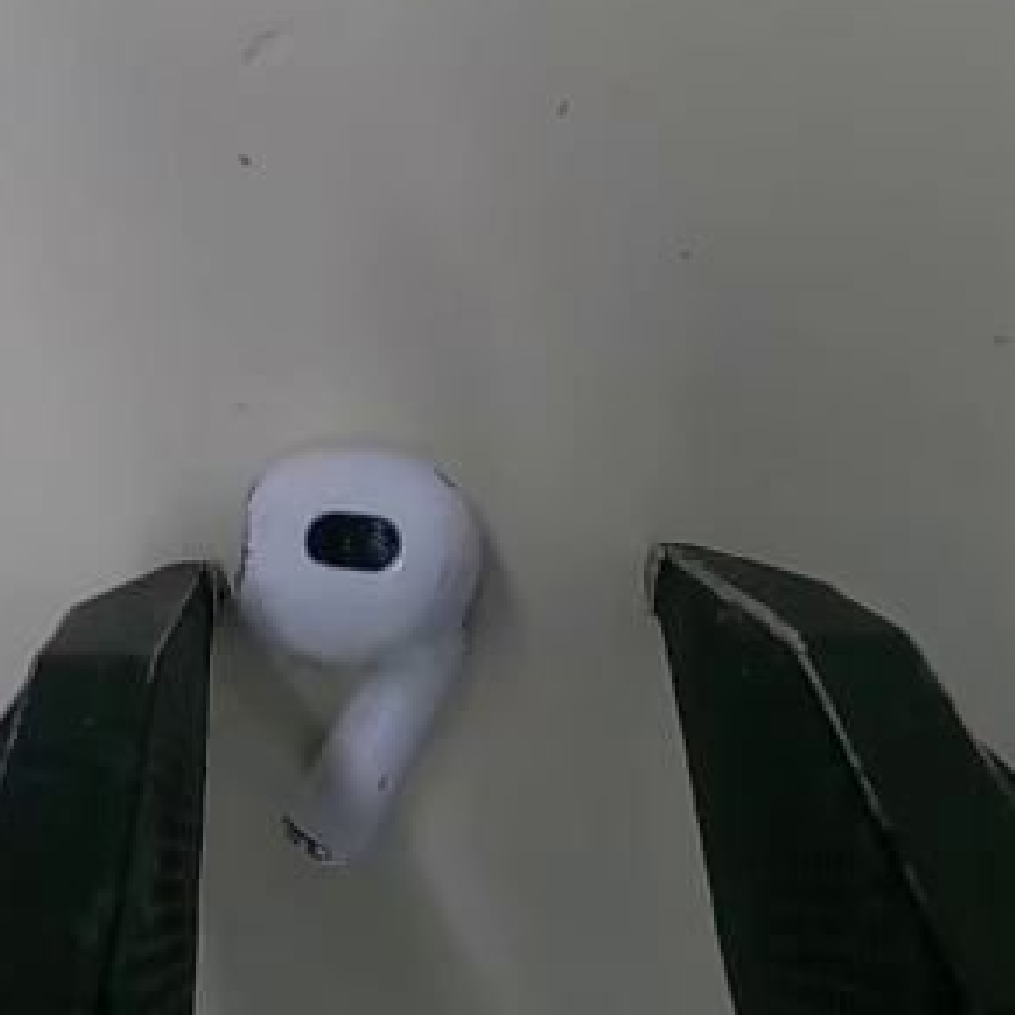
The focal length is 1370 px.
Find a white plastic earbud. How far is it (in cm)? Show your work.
Pixel: (365, 544)
Endpoints: (362, 449), (362, 848)
Size in the image = 848 - 449 = 399 px
Actual size: about 2.9 cm
Depth = focal length * actual size / size in the image = 1370 * 2.9 / 399 = 10.0 cm
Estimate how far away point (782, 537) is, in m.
0.100
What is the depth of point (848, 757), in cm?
6.8
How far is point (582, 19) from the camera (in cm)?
9.6
